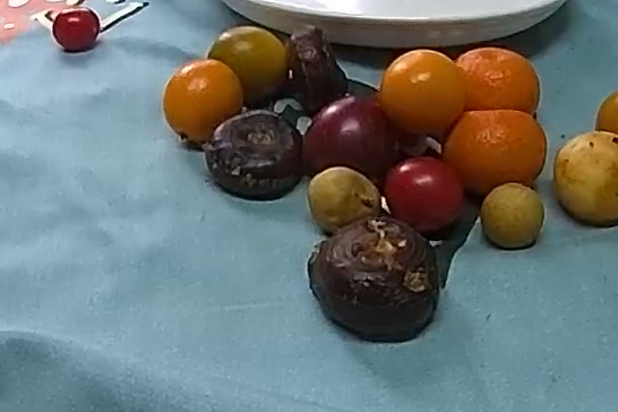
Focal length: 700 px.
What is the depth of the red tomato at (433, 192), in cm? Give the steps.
Real size ~ 3.1 cm
Endpoints: (386, 201), (463, 188)
Size in the image = sqrt((463 - 386)**2 + (201 - 188)**2) = 78 px
Distance from the camera = focal length * real size / size in the image = 700 * 3.1 / 78 = 27.8 cm
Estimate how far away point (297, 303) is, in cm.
25.1
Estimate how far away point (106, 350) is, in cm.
21.5
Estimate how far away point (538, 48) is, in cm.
39.4
